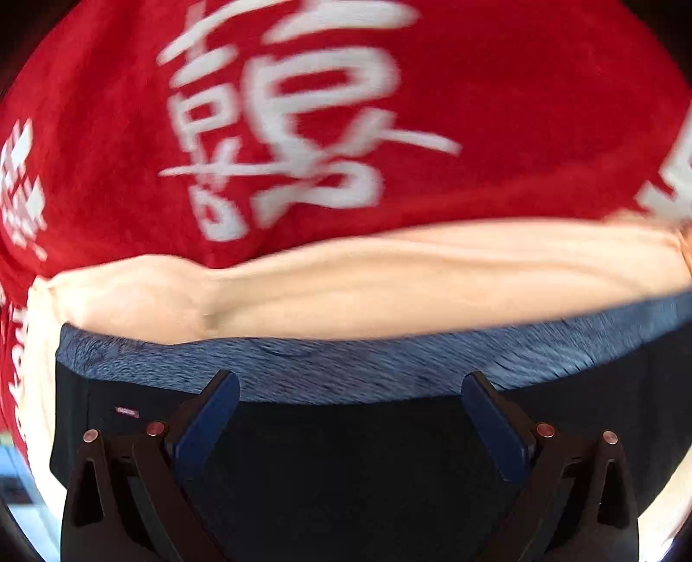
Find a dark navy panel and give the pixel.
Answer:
(346, 454)

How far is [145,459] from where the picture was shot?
1.74 inches

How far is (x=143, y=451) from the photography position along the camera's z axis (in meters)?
0.047

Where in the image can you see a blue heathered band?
(368, 368)

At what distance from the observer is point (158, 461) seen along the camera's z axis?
0.147 ft
